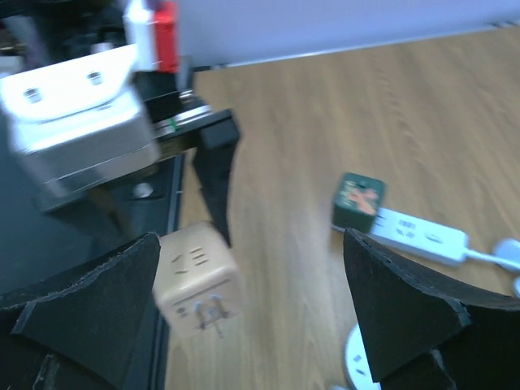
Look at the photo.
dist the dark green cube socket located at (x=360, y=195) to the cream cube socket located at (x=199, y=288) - 258 mm
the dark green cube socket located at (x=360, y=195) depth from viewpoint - 400 mm
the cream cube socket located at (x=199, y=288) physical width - 56 mm
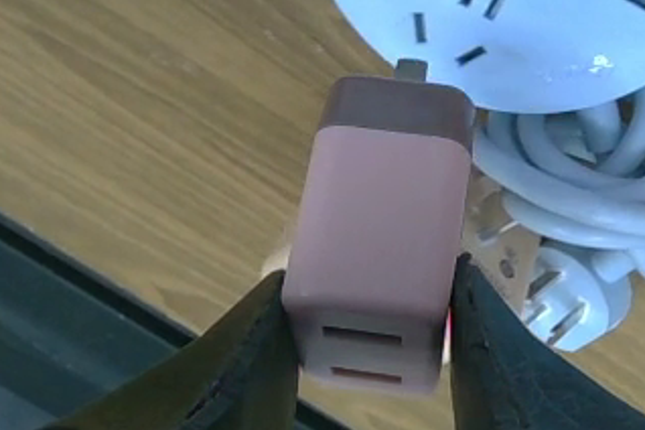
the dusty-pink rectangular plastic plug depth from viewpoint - 125 mm
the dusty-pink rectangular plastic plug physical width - 25 mm
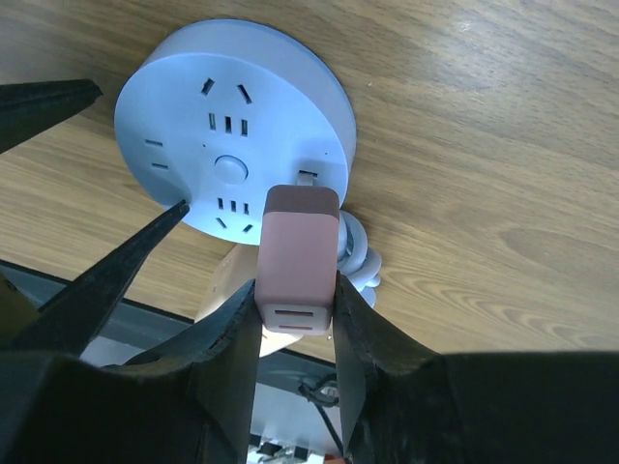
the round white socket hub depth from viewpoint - 140 mm
